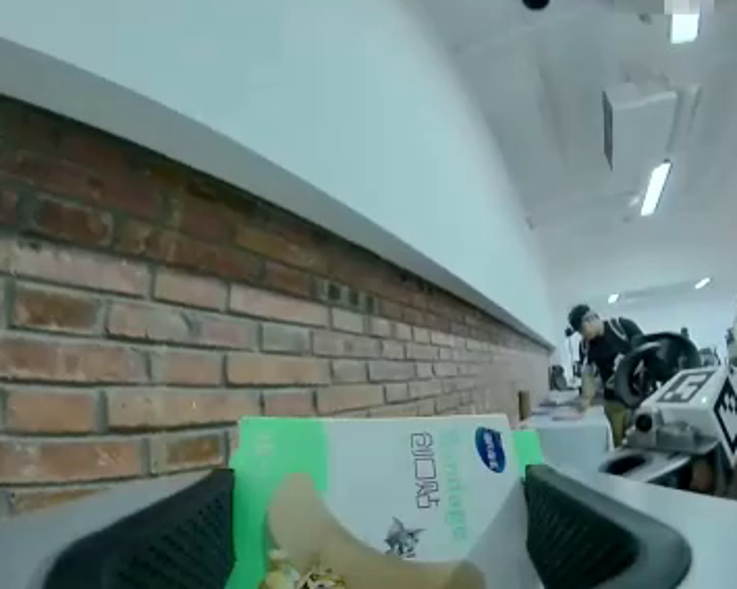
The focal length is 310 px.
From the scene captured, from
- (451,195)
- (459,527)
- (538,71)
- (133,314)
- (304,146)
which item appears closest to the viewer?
(459,527)

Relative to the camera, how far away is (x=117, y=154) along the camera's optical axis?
38.0 centimetres

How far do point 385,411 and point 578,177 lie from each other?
3.568m

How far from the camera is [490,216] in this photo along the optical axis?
5.442 ft

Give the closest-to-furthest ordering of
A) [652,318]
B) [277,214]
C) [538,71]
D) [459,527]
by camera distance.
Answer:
[459,527], [277,214], [538,71], [652,318]

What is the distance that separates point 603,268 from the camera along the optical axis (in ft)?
12.924

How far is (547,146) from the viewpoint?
8.663 feet

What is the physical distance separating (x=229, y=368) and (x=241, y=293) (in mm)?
130

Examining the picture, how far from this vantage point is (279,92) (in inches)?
18.37

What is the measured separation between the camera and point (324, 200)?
1.788 ft

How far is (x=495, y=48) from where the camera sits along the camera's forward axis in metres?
1.778

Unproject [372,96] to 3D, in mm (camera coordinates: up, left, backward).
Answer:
(515, -8, -749)

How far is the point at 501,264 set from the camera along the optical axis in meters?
1.633

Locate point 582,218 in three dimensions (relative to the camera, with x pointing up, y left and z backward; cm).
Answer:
(107.6, -288.8, -373.5)

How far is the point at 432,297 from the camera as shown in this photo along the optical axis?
3.775 feet

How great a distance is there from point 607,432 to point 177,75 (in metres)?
2.347

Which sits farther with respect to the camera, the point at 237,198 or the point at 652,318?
the point at 652,318

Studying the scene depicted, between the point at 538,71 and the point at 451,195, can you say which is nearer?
the point at 451,195

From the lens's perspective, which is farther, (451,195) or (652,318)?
(652,318)

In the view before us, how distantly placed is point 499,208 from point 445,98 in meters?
0.826

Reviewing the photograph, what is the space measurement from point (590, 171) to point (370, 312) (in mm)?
3458

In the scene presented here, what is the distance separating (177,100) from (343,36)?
58.9cm

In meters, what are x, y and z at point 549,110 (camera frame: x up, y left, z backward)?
(1.588, -1.506, -2.256)
